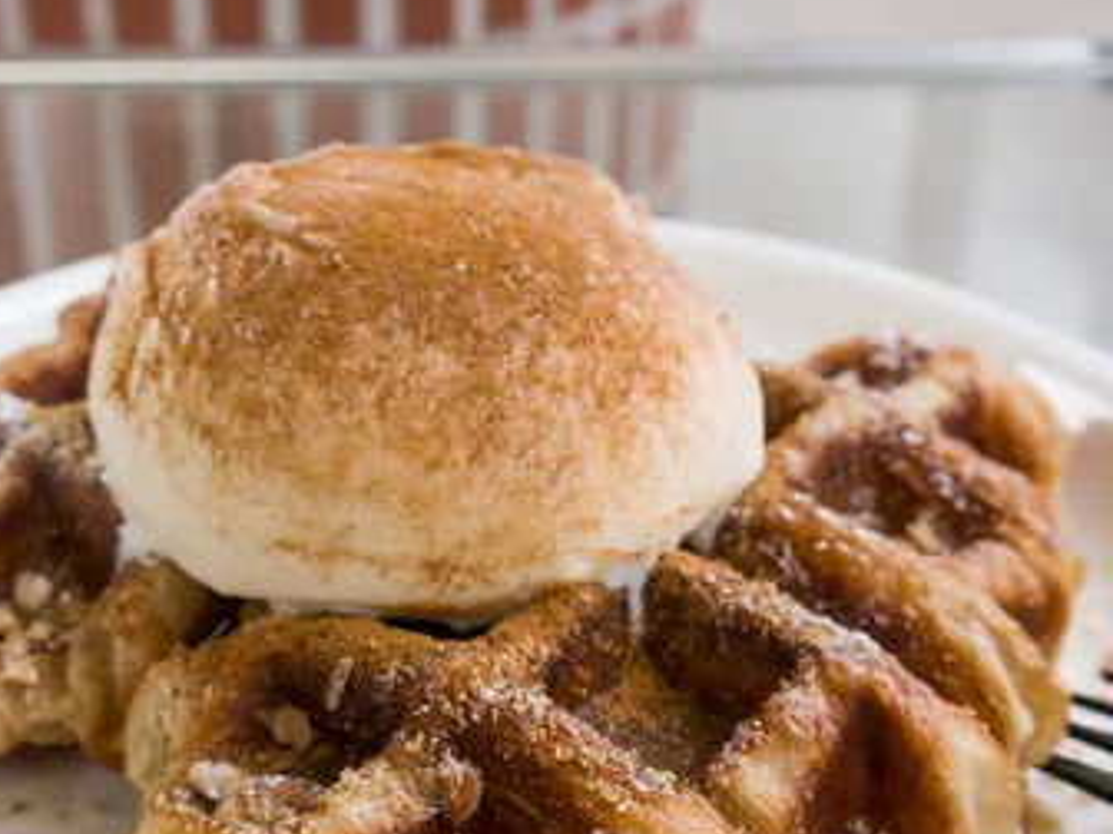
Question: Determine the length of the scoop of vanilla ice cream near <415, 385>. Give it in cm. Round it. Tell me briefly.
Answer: I'd guess 7cm.

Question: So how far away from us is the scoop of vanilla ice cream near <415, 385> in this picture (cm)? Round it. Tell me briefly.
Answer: The camera is 25cm from the scoop of vanilla ice cream near <415, 385>.

